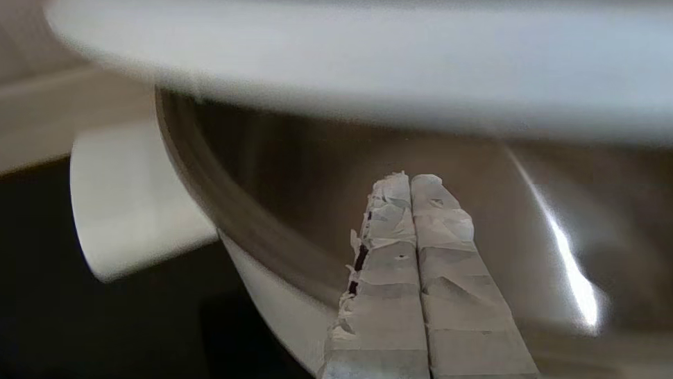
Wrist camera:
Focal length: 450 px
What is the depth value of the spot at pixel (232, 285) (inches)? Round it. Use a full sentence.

The spot at pixel (232, 285) sits 10 inches from the camera.

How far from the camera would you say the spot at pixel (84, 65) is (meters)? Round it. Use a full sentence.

The camera is separated from the spot at pixel (84, 65) by 0.38 meters.

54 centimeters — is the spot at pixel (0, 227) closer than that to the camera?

Yes

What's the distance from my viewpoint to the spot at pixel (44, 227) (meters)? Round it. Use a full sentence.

From where the picture was taken, the spot at pixel (44, 227) is about 0.30 meters away.

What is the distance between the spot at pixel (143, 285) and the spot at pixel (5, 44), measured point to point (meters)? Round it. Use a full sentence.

The vector from the spot at pixel (143, 285) to the spot at pixel (5, 44) has a length of 0.22 meters.

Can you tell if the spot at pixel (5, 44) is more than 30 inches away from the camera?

No

